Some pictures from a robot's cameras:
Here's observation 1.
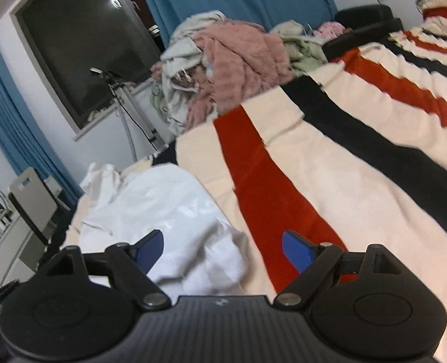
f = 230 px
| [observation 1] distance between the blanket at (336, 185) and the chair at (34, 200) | 1.53 meters |
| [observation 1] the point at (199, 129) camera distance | 0.61 meters |
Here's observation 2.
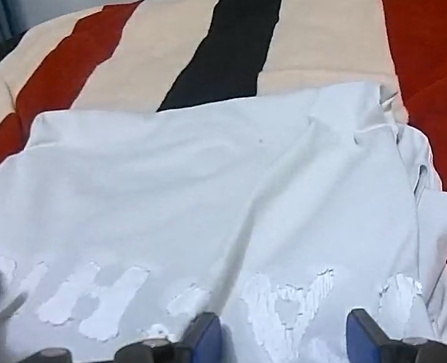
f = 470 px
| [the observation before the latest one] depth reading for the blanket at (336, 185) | 0.29 meters |
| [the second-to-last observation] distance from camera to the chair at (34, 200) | 1.05 meters |
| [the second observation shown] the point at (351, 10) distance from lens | 0.46 meters |
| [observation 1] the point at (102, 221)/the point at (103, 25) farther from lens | the point at (103, 25) |
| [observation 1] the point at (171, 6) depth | 1.21 meters |
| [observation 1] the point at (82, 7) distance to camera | 1.16 meters |
